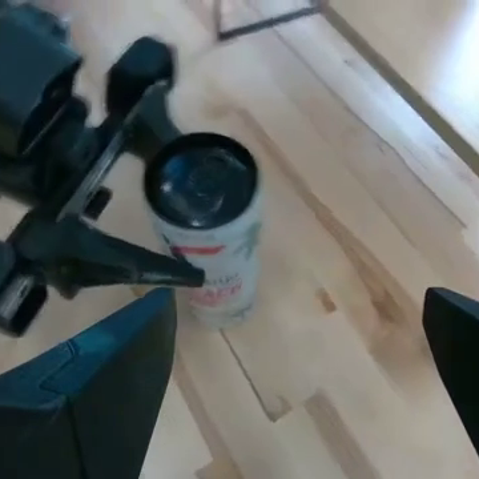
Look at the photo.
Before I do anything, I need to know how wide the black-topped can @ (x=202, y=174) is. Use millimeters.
52 mm
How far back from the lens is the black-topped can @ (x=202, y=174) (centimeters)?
21.4 cm
